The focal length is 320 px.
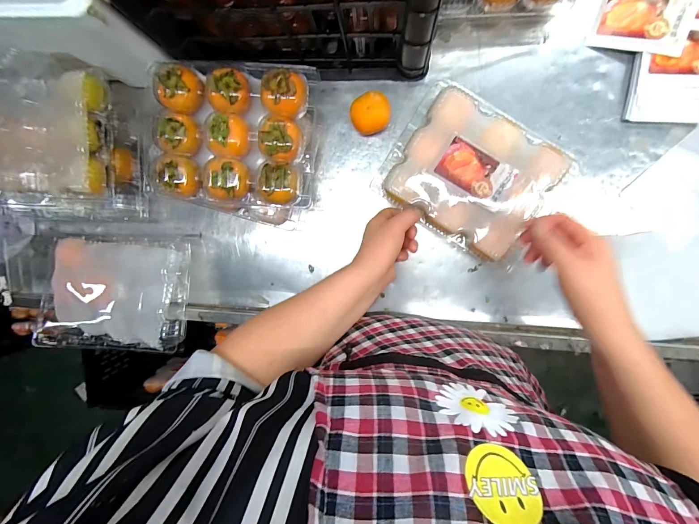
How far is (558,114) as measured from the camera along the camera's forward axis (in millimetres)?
442

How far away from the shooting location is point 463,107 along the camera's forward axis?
40.5 centimetres

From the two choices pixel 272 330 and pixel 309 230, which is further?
pixel 309 230

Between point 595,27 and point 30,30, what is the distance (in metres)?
0.676

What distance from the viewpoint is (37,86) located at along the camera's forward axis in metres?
0.387

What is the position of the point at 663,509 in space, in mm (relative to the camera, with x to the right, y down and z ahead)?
(165, 130, 170)

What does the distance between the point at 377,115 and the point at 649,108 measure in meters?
0.354

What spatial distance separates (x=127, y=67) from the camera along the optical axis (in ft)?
1.383

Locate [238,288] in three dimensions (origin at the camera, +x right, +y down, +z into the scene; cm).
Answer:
(-18.1, 4.3, 52.7)

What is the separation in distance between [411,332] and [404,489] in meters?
0.224

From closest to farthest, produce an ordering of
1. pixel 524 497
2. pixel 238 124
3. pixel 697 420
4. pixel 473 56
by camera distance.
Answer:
pixel 524 497
pixel 697 420
pixel 238 124
pixel 473 56

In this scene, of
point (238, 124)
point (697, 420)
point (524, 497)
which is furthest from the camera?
point (238, 124)

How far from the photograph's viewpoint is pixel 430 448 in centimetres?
17.9

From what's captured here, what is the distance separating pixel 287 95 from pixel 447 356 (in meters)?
0.349

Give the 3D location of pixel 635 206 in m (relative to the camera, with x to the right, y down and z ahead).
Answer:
(0.389, -0.076, 0.441)

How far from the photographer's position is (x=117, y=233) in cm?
52.9

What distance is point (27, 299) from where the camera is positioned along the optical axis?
57.3cm

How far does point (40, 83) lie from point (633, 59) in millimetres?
747

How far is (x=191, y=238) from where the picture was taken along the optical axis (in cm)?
50.4

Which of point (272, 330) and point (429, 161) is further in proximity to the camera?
point (429, 161)

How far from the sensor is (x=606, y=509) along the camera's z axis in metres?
0.160

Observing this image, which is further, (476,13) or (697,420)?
(476,13)

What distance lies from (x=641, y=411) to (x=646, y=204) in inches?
11.55
